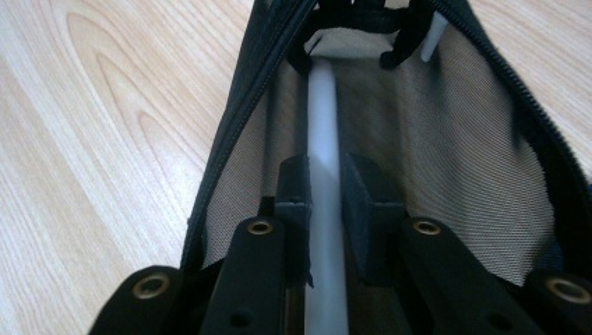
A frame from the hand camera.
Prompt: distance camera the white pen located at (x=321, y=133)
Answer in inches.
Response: 4.7

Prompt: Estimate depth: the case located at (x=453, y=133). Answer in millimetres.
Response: 145

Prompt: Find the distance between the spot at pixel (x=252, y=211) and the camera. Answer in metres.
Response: 0.137

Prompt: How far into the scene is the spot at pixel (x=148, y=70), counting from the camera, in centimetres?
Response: 17.1

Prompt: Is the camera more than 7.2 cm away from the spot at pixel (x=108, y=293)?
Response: Yes.

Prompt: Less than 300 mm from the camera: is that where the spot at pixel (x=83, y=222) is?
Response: Yes.

